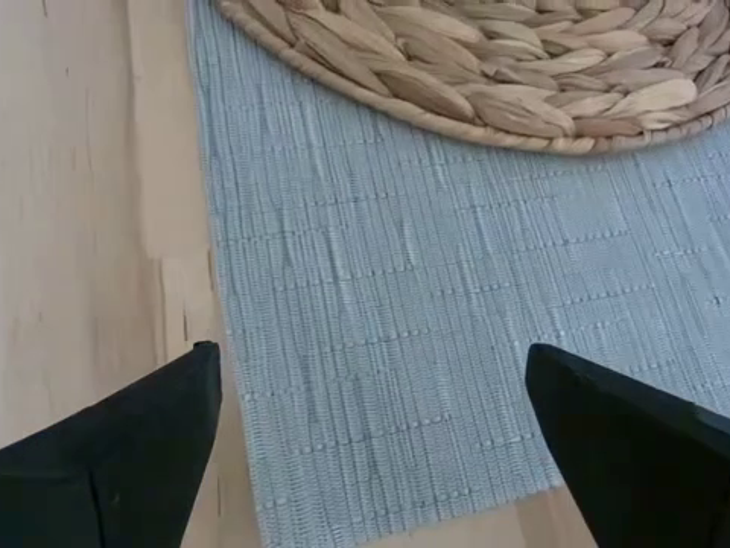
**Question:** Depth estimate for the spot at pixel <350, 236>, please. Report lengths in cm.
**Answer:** 18.5

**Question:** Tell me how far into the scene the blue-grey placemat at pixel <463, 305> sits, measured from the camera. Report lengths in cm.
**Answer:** 18.7

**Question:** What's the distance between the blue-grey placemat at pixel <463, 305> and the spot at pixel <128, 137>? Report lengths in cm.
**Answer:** 13.9

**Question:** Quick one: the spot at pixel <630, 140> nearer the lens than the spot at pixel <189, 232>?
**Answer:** no

